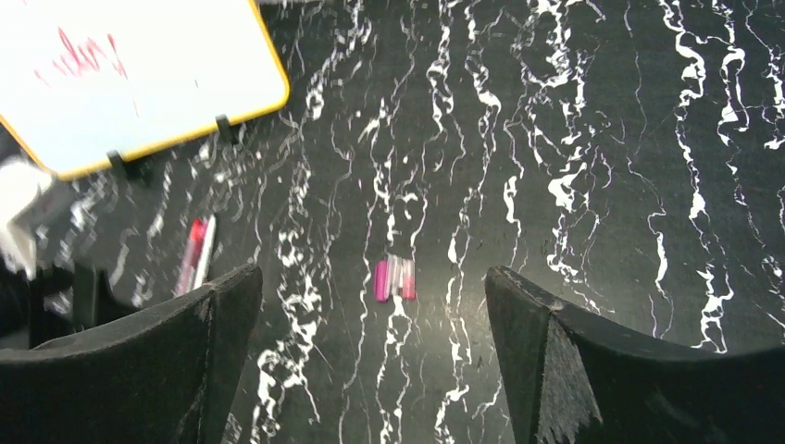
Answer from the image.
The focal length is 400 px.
the white pen seen at (203, 267) forward offset from the jaw tips along the approach axis: 18 cm
the white pen seen at (203, 267) lateral position vs fingertips: Left 21 cm
